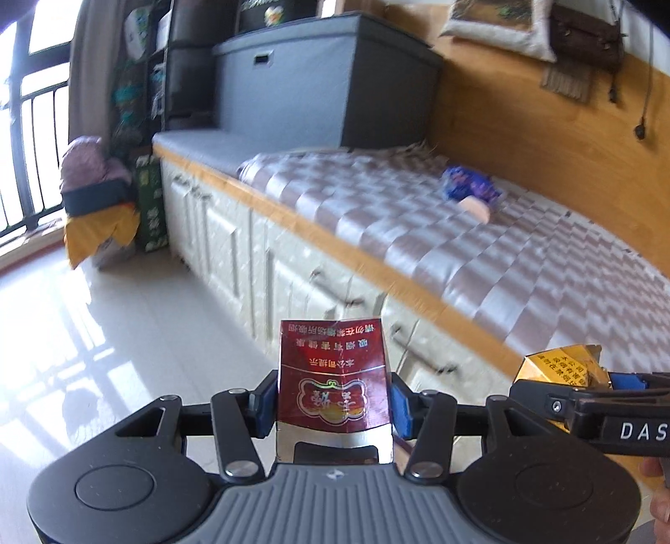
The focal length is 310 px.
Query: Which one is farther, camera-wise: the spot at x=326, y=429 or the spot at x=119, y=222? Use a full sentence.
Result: Of the two, the spot at x=326, y=429 and the spot at x=119, y=222, the farther is the spot at x=119, y=222.
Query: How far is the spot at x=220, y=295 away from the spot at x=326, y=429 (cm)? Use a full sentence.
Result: The spot at x=220, y=295 and the spot at x=326, y=429 are 89.7 cm apart.
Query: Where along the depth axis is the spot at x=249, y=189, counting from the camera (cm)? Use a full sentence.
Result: The camera sees the spot at x=249, y=189 at a depth of 51.0 cm.
